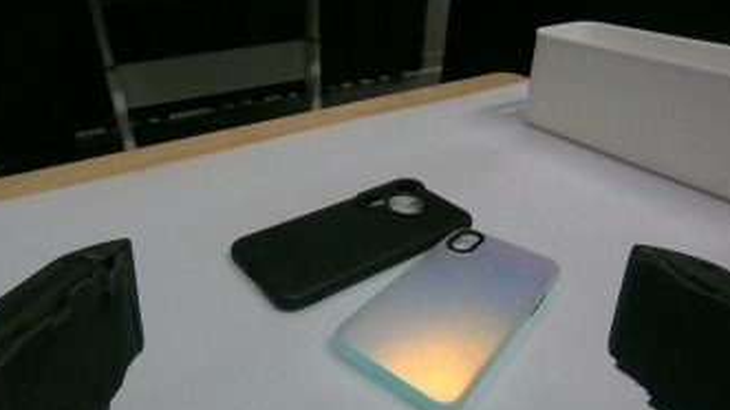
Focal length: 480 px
distance camera to the long white bin at 669,111: 394 mm
closest to lens, the black case at 349,241 or the iridescent case at 448,320: the iridescent case
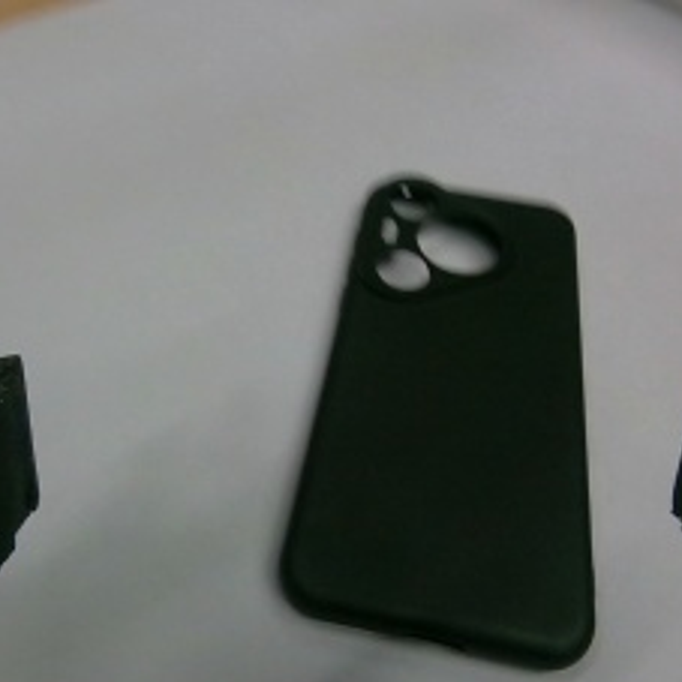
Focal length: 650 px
distance camera to the black phone case at 446,437: 184 mm
